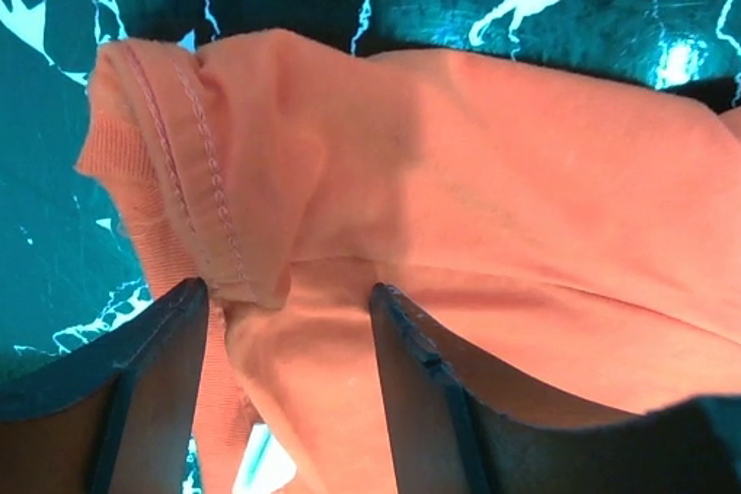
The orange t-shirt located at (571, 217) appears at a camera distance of 138 mm.
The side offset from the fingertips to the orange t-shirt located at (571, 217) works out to 69 mm to the right.
